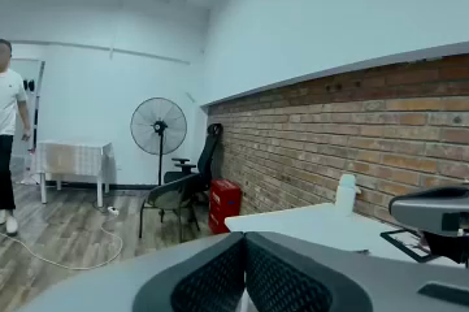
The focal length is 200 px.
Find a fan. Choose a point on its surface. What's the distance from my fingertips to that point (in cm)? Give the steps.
Where the fingertips would meet: pixel (252, 227), depth ≈ 11.0 cm
Fan: pixel (159, 124), depth ≈ 252.1 cm
Forward = object depth - fingertip depth = 252.1 - 11.0 = 241.1 cm
Right of the fingertips ≈ -107.8 cm
Down from the fingertips ≈ -23.2 cm
Distance = √(forward² + right² + down²) = √(241.1² + (-107.8)² + (-23.2)²) = 265.1 cm
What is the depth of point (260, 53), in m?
1.457
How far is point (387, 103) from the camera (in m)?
0.725
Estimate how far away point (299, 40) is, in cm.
105.9
